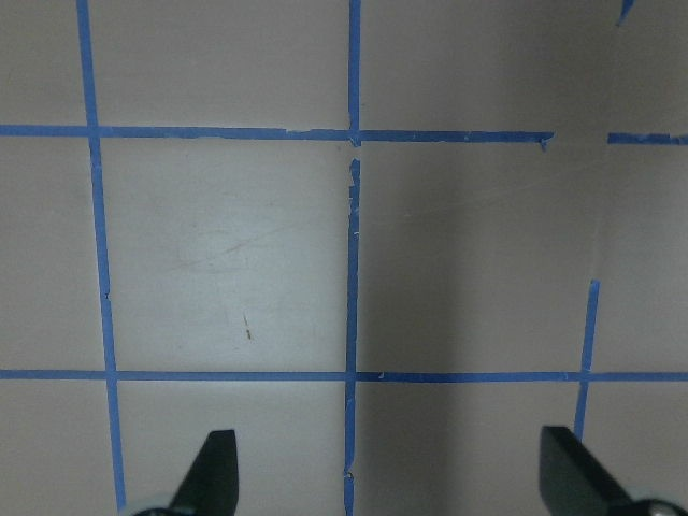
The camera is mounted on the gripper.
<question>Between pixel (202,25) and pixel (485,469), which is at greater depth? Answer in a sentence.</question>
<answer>Pixel (485,469) is the more distant one.</answer>
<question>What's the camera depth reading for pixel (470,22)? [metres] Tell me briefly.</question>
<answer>Roughly 0.441 m.</answer>
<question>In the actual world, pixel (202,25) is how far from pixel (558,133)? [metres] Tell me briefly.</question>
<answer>Close to 0.335 m.</answer>
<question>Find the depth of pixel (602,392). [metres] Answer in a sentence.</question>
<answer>The camera is 0.514 m from pixel (602,392).</answer>
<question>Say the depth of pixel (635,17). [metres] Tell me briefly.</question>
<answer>0.443 m.</answer>
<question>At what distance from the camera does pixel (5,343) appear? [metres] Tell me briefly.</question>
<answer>Roughly 0.491 m from the viewpoint.</answer>
